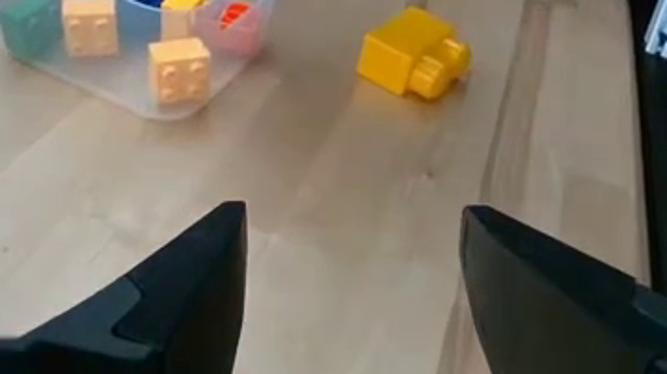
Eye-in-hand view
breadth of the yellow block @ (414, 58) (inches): 2.7
